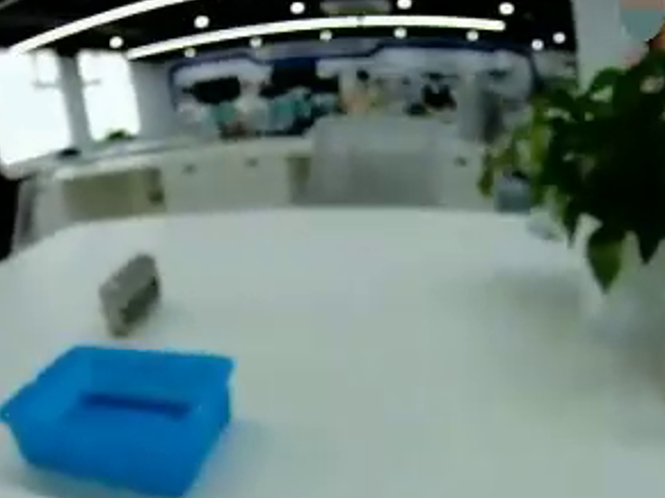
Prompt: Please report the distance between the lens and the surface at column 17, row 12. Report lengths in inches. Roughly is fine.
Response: 145 inches

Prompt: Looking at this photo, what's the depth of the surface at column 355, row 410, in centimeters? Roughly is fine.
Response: 40 centimeters

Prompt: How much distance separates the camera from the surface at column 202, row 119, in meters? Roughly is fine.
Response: 5.32 meters

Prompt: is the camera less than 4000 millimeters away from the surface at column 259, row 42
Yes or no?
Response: no

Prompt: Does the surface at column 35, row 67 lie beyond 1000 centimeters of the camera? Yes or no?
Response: no

